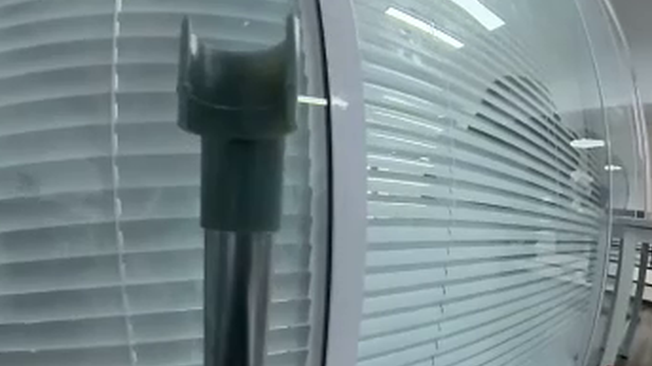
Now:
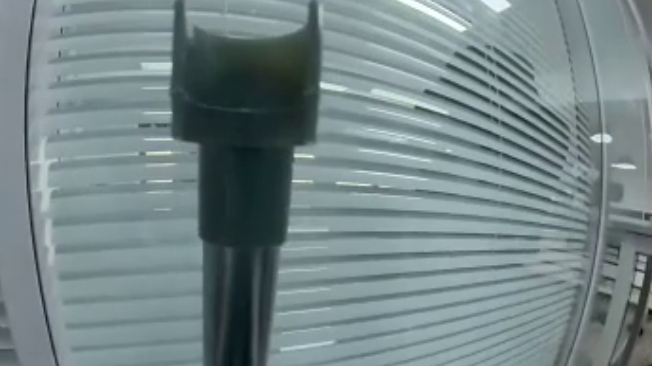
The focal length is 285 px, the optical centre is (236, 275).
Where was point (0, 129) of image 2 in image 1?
hidden
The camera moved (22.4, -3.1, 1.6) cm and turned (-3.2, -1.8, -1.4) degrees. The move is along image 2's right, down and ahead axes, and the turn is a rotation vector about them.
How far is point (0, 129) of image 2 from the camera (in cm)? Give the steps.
Same point in image 1: hidden, so can't triangulate
Depth by eye ≈ 17.2 cm
